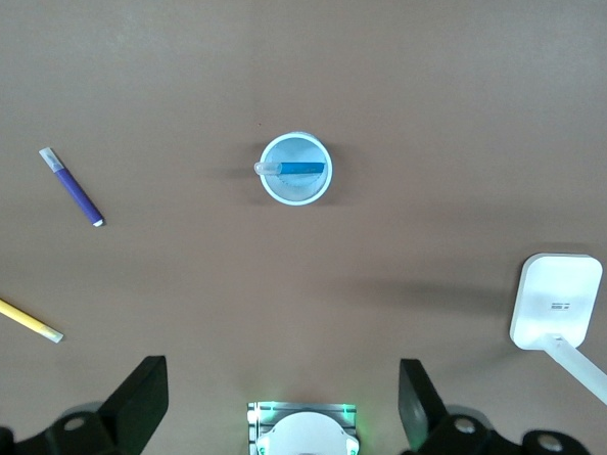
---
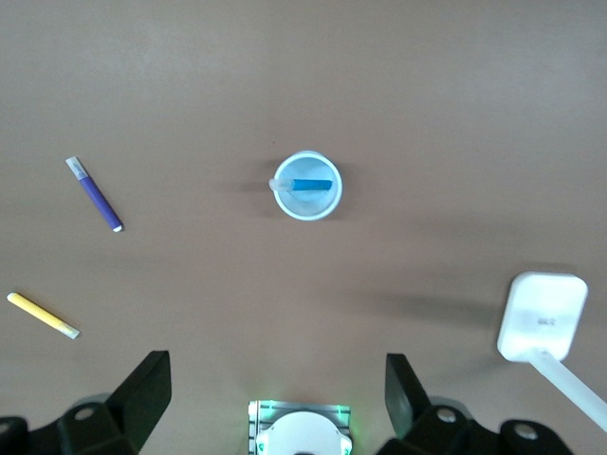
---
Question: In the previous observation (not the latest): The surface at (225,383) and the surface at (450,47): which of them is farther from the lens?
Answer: The surface at (225,383)

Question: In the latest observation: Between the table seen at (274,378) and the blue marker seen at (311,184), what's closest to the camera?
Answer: The blue marker

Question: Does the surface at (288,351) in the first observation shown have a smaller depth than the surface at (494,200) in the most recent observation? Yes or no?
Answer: No

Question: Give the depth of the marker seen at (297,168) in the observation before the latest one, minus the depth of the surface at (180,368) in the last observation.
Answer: -0.145 m

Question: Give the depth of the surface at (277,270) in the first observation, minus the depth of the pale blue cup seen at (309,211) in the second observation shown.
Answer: 0.109 m

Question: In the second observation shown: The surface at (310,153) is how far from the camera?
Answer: 0.480 m

